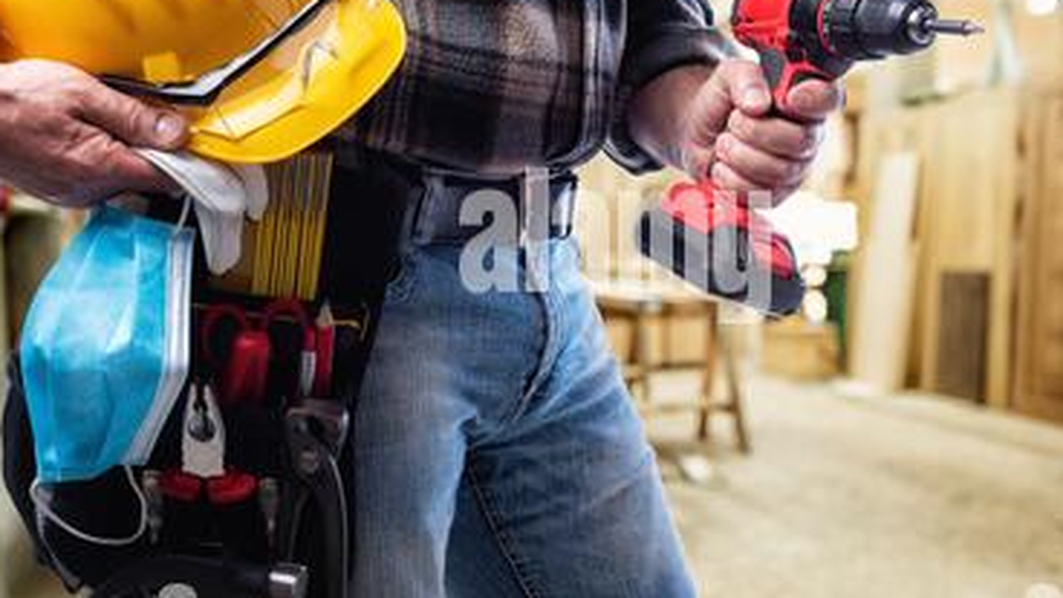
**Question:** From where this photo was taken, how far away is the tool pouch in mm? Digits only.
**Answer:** 679

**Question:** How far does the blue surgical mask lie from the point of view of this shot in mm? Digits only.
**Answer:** 607

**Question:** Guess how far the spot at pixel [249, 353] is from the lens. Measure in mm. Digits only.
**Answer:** 673

